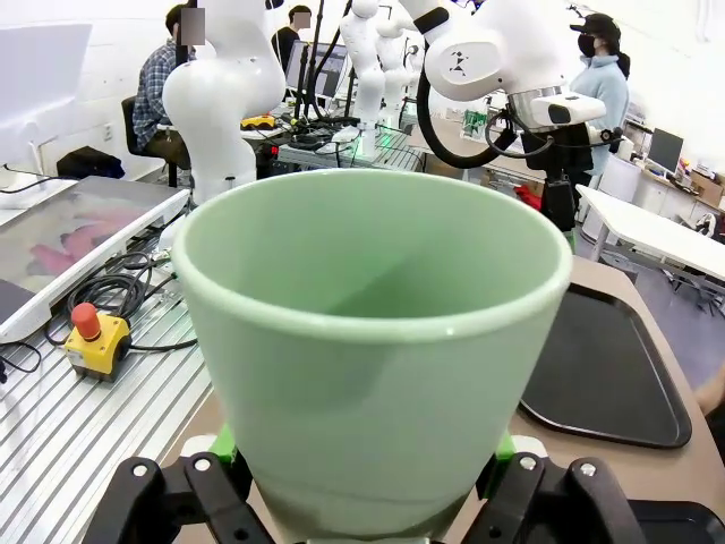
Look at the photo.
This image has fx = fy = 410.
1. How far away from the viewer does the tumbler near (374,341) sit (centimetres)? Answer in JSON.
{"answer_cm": 5.3}
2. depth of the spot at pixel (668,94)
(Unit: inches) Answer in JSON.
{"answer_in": 133.9}
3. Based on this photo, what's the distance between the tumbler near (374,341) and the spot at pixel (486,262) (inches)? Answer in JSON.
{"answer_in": 2.5}
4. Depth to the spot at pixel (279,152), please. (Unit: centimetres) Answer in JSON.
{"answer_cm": 168.2}
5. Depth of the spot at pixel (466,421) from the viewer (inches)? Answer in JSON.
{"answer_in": 2.6}
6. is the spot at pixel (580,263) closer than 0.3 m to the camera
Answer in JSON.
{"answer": false}
